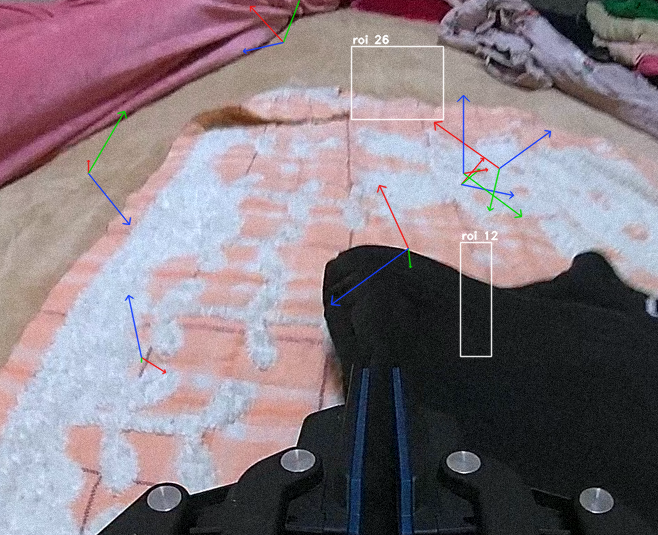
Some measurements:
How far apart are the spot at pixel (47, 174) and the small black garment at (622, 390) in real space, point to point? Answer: 17.4 inches
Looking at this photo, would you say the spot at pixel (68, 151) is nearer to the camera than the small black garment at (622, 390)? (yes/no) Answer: no
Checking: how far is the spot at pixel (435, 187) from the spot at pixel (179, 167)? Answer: 7.8 inches
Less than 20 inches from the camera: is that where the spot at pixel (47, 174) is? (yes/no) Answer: yes
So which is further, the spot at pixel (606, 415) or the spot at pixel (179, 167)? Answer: the spot at pixel (179, 167)
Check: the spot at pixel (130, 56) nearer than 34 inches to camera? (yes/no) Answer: yes
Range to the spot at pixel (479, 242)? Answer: 10.2 inches
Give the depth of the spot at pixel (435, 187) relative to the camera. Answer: 12.2 inches
